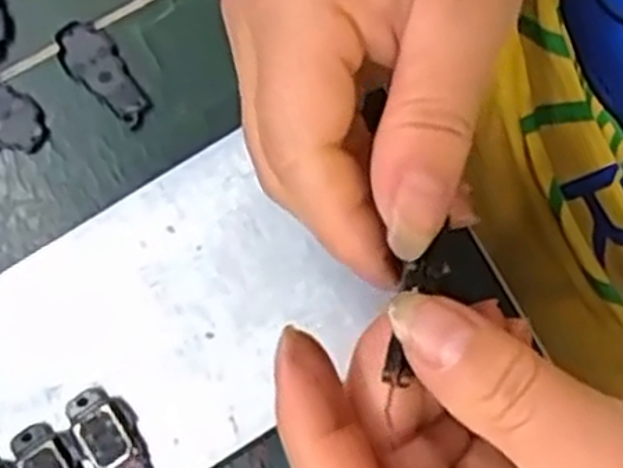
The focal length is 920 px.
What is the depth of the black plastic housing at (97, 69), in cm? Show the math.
Edge pixels: (62, 28), (147, 113)
Actual size: about 3.8 cm
Apparent size = sqrt((147 - 62)^2 + (113 - 28)^2) = 120 px
Distance from the camera = focal length * actual size / apparent size = 920 * 3.8 / 120 = 29.1 cm
